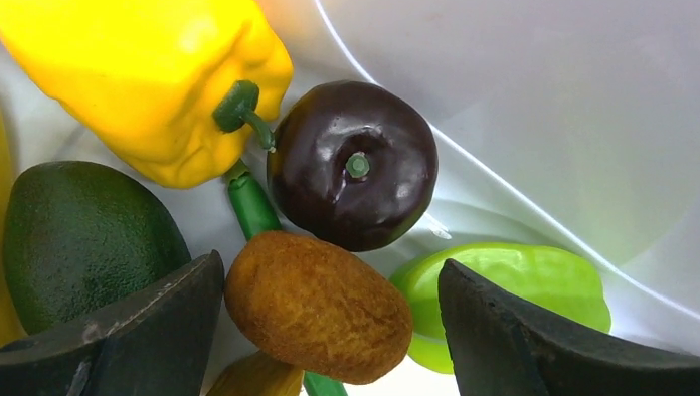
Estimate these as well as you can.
- How much distance separates the camera from the spot at x=270, y=236? In centimeters, please. Just the number.
= 14.3
- how far away is the spot at x=48, y=229 from the camera in this shot
In centimeters, please. Just the number.
= 12.9
- Find the real distance, not the image one, between the spot at x=651, y=339 and the spot at x=631, y=294. In centimeters, please. Just the number.
= 3.8
- Need depth of the spot at x=3, y=83 from the camera. In centimeters, please. Just the number.
= 16.3
- How far back from the lens is the spot at x=212, y=68? In centimeters, please. Just the number.
= 12.8
- Does the spot at x=365, y=297 lie beyond 20 centimeters of the camera?
= No.
